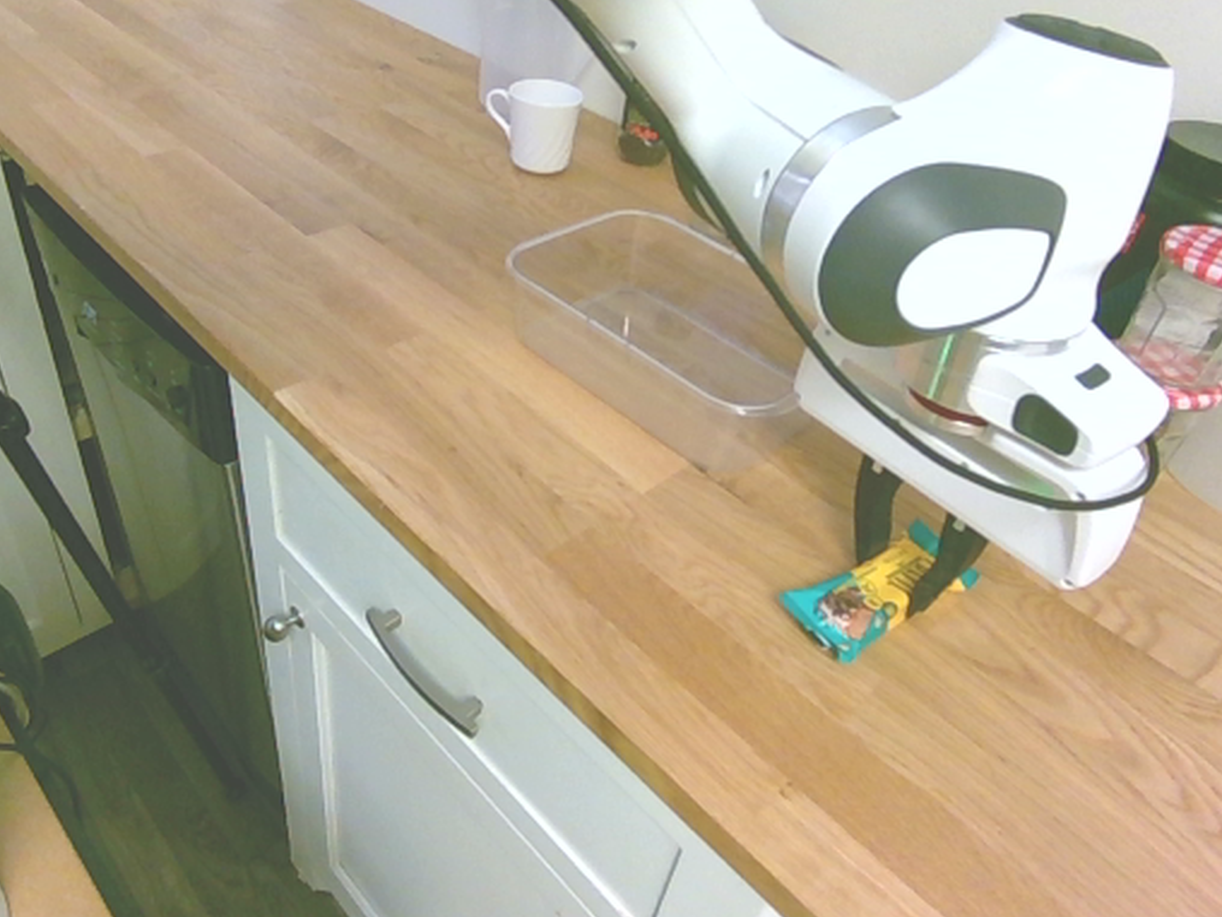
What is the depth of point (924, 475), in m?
0.52
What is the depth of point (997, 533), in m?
0.49
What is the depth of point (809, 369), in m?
0.57
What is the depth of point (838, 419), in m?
0.56
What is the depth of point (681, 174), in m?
0.47
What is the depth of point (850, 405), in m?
0.55
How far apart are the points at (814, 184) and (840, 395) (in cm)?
20.7
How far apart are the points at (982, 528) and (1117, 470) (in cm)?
7.9
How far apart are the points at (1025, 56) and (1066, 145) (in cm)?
4.0
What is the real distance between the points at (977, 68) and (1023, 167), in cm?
4.7
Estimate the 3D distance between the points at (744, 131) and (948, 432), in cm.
20.3
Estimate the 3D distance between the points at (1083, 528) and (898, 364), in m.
0.12
